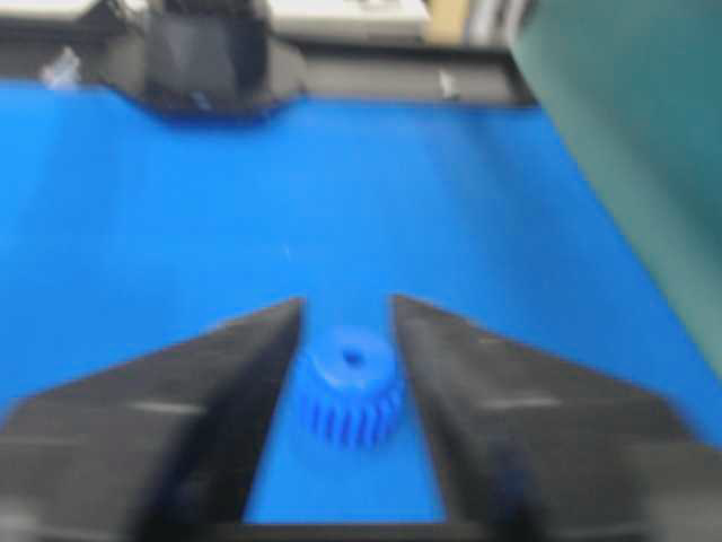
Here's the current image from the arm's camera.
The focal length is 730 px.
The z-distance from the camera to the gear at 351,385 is 0.402 m.
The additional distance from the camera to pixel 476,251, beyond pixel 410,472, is 0.177 m.
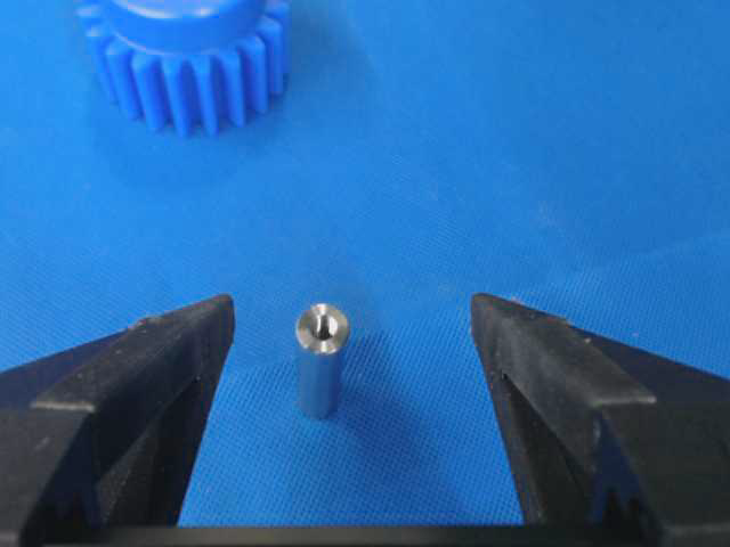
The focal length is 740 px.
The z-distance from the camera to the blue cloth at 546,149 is 0.252 m.
